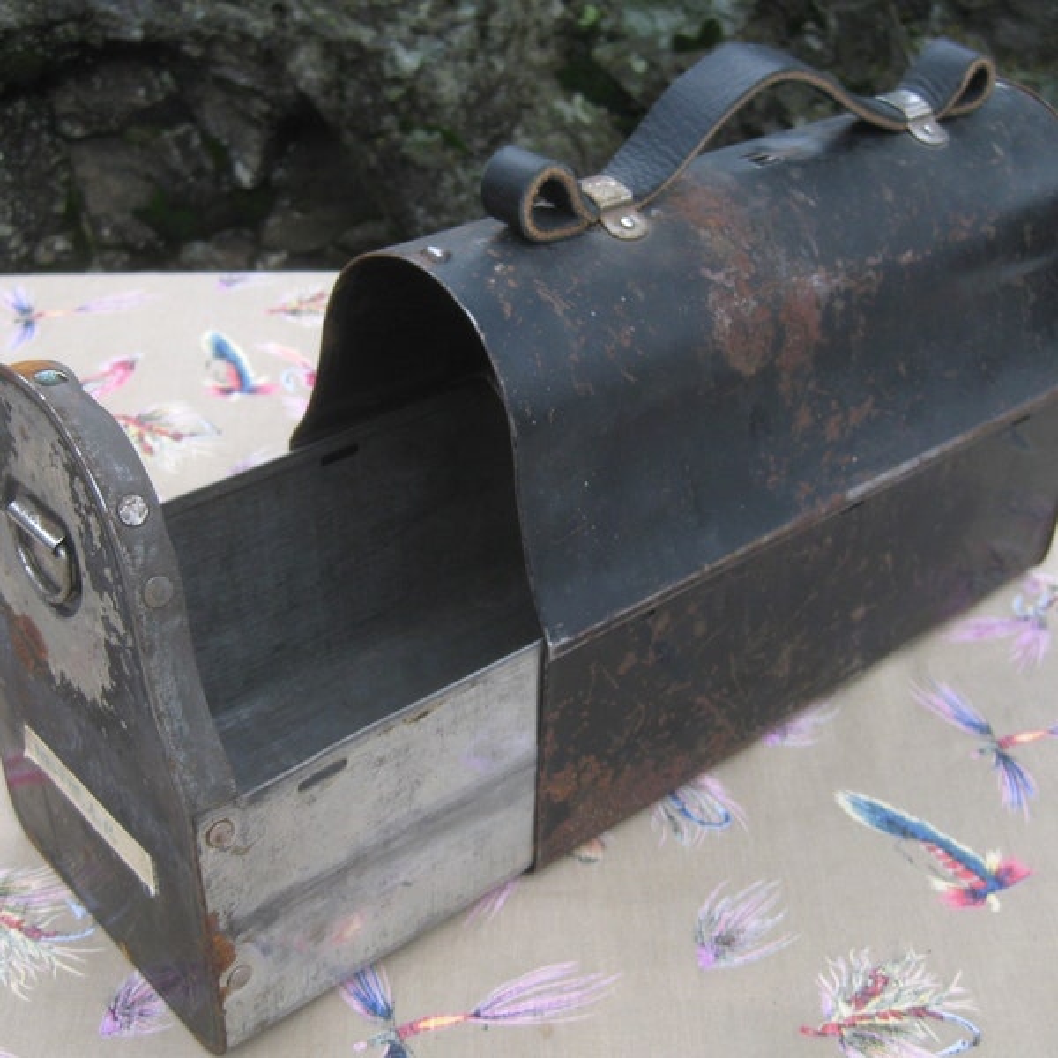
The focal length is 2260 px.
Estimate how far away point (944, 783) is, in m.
0.796
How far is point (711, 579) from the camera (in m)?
0.739
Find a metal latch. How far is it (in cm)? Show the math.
Pixel: (917, 117)
Endpoints: (893, 92), (944, 143)
Size in the image = √((944 − 893)² + (143 − 92)²) = 72 px
Real size ≈ 2.6 cm
Depth = focal length × real size / size in the image = 2260 × 2.6 / 72 = 81.6 cm
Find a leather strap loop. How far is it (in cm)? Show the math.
Pixel: (700, 120)
Endpoints: (482, 198), (990, 60)
Size in the image = √((990 − 482)² + (198 − 60)²) = 526 px
Real size ≈ 17.2 cm
Depth = focal length × real size / size in the image = 2260 × 17.2 / 526 = 73.9 cm
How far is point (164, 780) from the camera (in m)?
0.634
